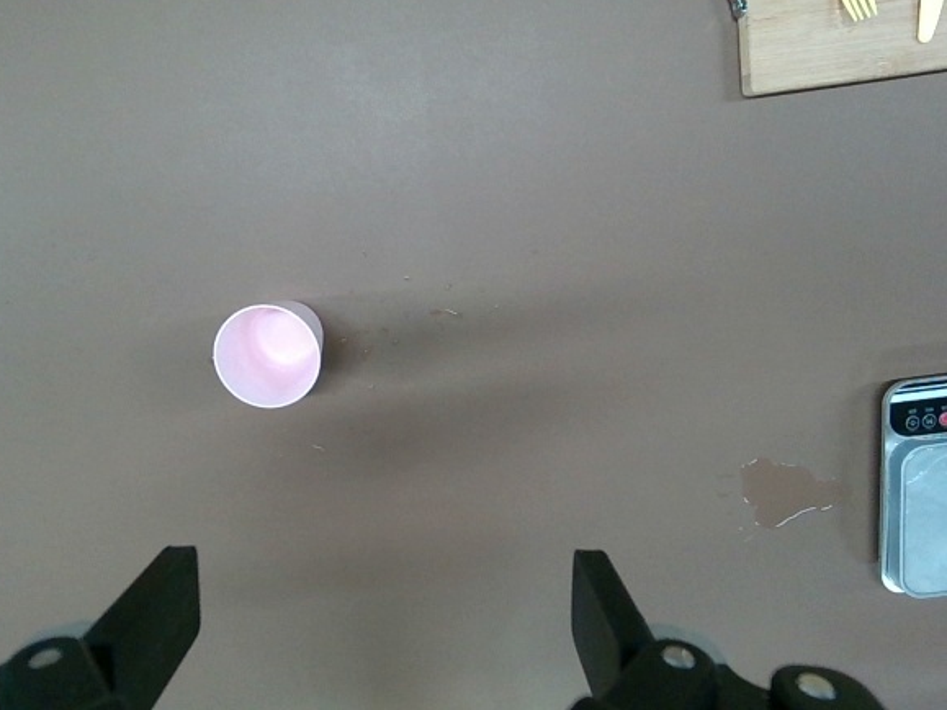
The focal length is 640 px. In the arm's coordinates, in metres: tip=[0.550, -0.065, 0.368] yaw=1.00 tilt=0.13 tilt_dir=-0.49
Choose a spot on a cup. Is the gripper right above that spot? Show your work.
Cup: at (267, 355)
Going straight down, the gripper lands at: (410, 299)
Offset right in the picture ≈ -0.121 m
Offset up in the picture ≈ -0.043 m
Picture right, in the arm's axes = (cos(yaw), sin(yaw)) = (cos(1.00), sin(1.00)) = (0.540, 0.841)
Picture up, in the arm's axes = (-sin(yaw), cos(yaw)) = (-0.841, 0.540)
Move = offset right × picture right + offset up × picture up = -0.121 × (0.540, 0.841) + (-0.043) × (-0.841, 0.540) = (-0.029, -0.125) m
New position = tip + move = (0.550, -0.065) + (-0.029, -0.125) = (0.521, -0.190) m
Distance to move = √((-0.029)² + (-0.125)²) = 0.128 m
Lined up (within 0.02 m)? 0.128 ≥ 0.02, so no
